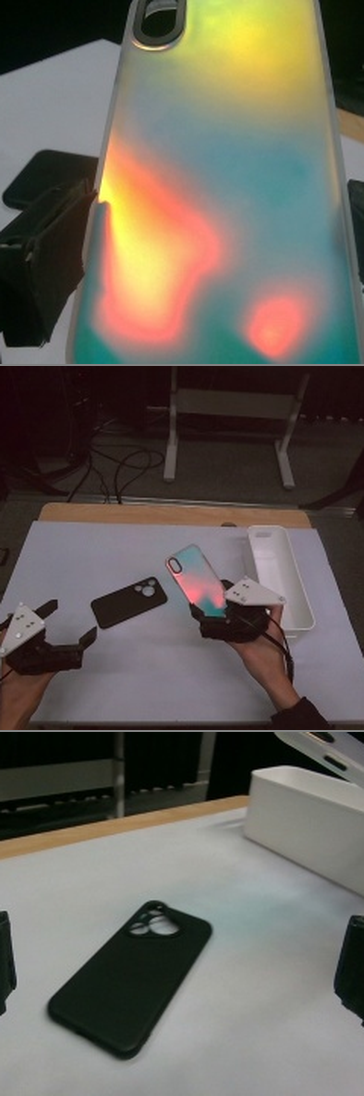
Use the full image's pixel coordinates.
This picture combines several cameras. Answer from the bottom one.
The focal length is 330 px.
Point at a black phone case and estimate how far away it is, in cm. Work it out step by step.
Location: (131, 973)
Endpoints: (99, 951), (171, 996)
Apparent size = sqrt((171 - 99)^2 + (996 - 951)^2) = 85 px
True size ≈ 7.2 cm
Distance = focal length * true size / apparent size = 330 * 7.2 / 85 = 28.0 cm
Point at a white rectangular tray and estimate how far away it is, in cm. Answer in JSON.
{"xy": [345, 844], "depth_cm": 38.4}
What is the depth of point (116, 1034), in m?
0.220
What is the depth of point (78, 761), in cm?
168.7
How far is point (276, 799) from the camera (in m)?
0.434
